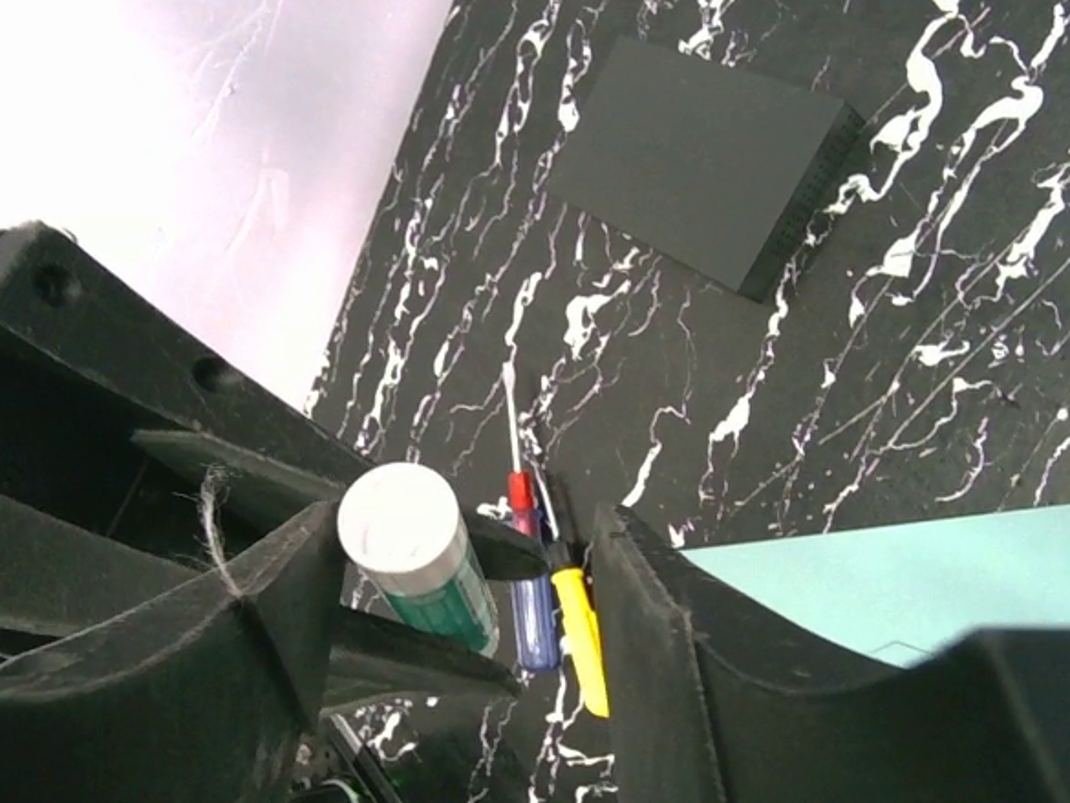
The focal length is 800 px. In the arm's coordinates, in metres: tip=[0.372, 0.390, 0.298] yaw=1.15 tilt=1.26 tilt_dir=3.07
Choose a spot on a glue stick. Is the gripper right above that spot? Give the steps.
Glue stick: at (399, 511)
Where the gripper would land: (464, 520)
Gap right in the image ≈ 0.006 m (as if seen from straight overhead; perspective puts the point's pixel left of the landing spot)
Gap up in the image ≈ -0.001 m
Image right, in the arm's axes = (cos(yaw), sin(yaw)) = (cos(1.15), sin(1.15)) = (0.408, 0.913)
Image up, in the arm's axes = (-sin(yaw), cos(yaw)) = (-0.913, 0.408)
Move = gap right · image right + gap up · image up = 0.006 · (0.408, 0.913) + (-0.001) · (-0.913, 0.408) = (0.003, 0.005) m
Target = tip + move = (0.372, 0.390) + (0.003, 0.005) = (0.375, 0.395) m
Distance to move = √(0.003² + 0.005²) = 0.006 m
Lined up (within 0.02 m)? 0.006 < 0.02, so yes
